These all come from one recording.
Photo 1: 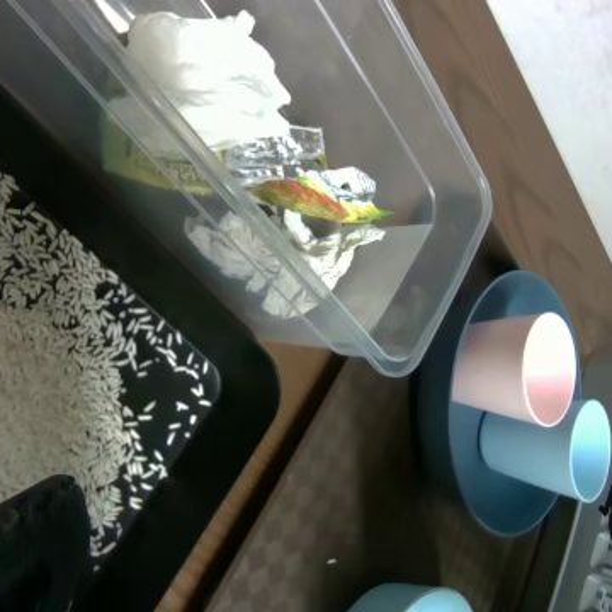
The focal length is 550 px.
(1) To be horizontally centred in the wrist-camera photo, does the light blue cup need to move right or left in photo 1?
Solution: Left
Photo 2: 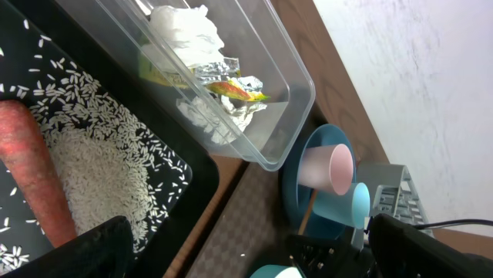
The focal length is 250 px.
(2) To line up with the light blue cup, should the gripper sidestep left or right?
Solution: Right
